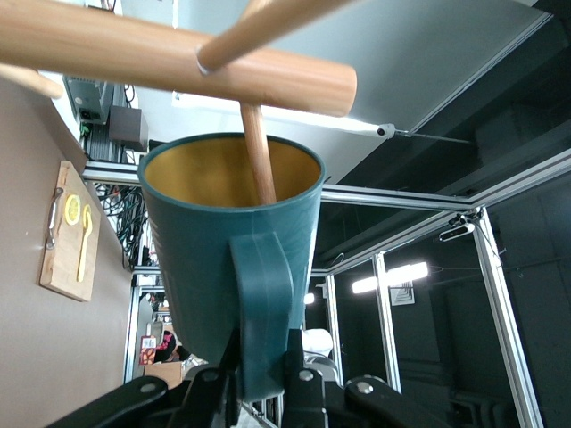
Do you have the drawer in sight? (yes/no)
no
